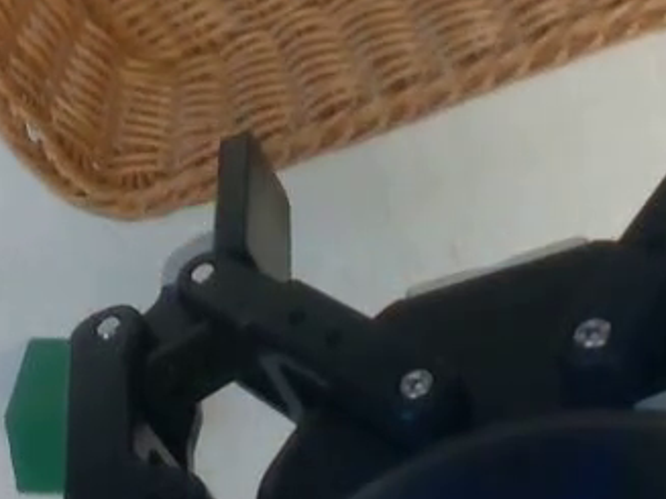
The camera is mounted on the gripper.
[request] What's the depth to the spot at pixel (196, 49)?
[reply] around 0.453 metres
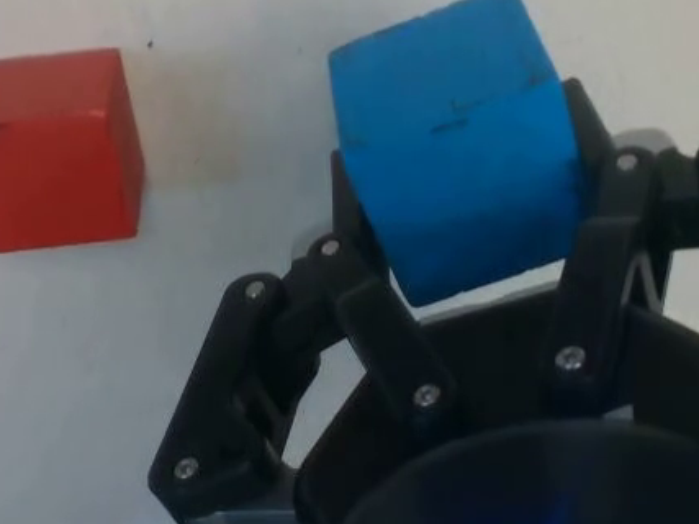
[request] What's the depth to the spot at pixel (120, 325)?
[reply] around 0.422 metres
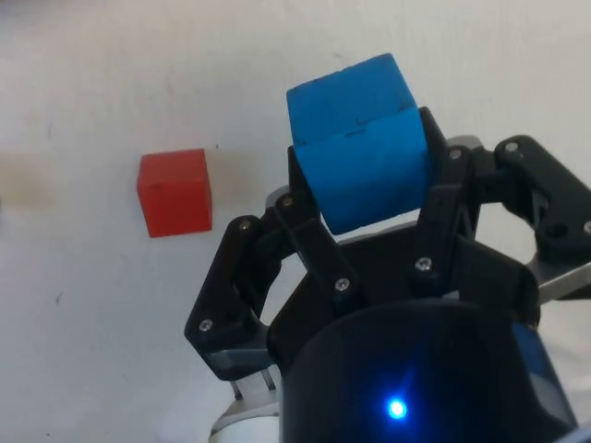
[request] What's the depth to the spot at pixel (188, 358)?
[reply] around 0.597 metres
